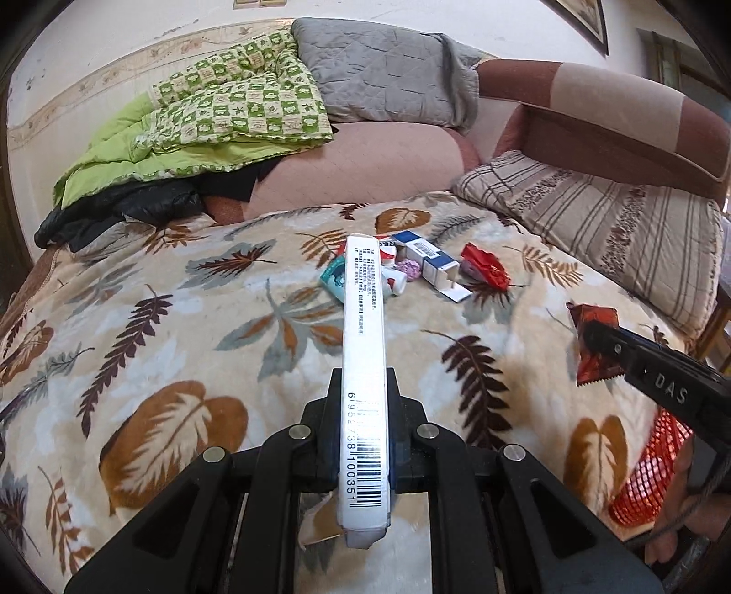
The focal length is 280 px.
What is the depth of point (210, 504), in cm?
4.4
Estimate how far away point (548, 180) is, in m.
0.587
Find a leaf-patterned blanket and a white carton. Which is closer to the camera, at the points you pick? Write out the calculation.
Leaf-patterned blanket: pixel (153, 347), depth ≈ 24.2 cm
White carton: pixel (364, 491), depth ≈ 6.4 cm
Depths: 6.4 < 24.2
Closer: white carton
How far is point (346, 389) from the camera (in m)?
0.079
